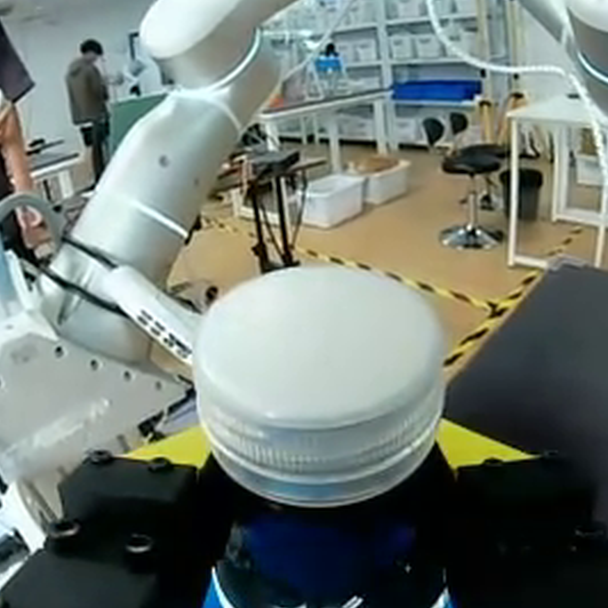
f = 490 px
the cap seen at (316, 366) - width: 3.9cm.
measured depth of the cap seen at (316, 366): 7.4cm.
